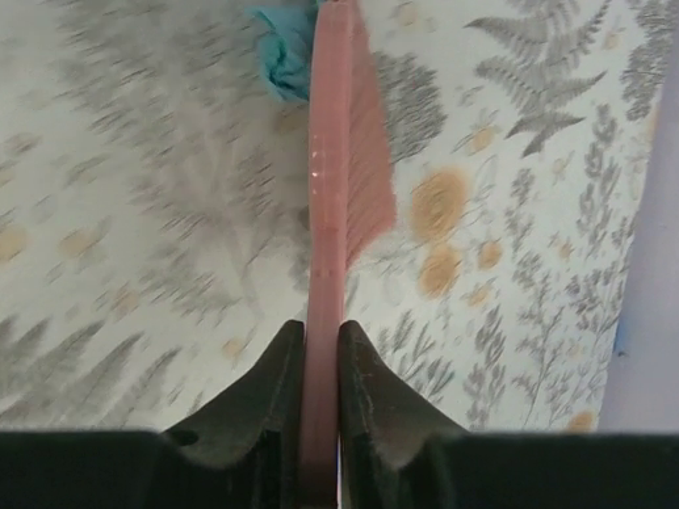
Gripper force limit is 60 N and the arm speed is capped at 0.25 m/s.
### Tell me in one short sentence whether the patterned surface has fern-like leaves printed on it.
Yes, there are fern-like leaves printed on the surface.

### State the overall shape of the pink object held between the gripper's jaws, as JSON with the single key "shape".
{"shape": "long and thin"}

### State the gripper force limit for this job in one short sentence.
The gripper force limit is 60 N.

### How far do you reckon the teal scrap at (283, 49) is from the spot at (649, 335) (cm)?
36.5 centimetres

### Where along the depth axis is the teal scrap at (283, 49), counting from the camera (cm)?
21.7 centimetres

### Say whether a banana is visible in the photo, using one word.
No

